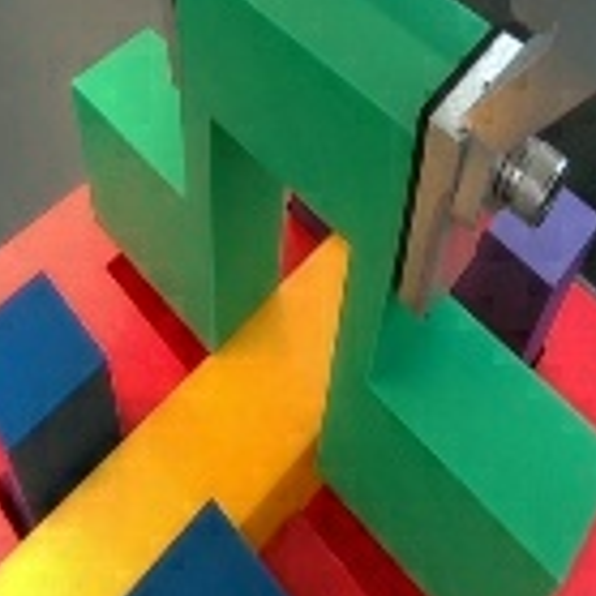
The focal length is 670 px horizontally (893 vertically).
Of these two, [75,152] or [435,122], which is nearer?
[435,122]

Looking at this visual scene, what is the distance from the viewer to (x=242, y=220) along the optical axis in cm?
17.7

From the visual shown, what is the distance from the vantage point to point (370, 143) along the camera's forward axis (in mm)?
115

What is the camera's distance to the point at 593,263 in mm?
337

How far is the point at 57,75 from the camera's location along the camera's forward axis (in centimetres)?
37.9

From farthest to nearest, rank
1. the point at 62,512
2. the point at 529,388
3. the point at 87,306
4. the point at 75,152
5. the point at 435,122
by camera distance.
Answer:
the point at 75,152, the point at 87,306, the point at 62,512, the point at 529,388, the point at 435,122

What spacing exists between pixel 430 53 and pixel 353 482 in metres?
0.086

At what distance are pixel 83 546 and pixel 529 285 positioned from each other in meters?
0.137

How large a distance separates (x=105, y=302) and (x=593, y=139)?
22.8cm

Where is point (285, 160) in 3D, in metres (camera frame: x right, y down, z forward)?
(-0.003, -0.021, 0.135)

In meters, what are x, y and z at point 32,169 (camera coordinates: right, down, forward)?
(-0.139, -0.050, 0.343)

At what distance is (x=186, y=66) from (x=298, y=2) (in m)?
0.033

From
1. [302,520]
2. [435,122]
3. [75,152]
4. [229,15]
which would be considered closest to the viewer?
[435,122]

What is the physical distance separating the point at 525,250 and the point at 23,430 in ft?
0.470

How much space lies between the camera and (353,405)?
0.156m

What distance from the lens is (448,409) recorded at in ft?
0.481

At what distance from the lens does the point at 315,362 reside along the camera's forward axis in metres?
0.207

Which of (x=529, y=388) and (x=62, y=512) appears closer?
(x=529, y=388)

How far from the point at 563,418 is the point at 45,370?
123mm

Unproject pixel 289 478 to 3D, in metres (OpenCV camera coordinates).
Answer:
(-0.003, 0.040, 0.196)

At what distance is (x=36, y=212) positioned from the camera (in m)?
0.330

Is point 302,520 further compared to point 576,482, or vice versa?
point 302,520

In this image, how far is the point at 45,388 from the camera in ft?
0.540
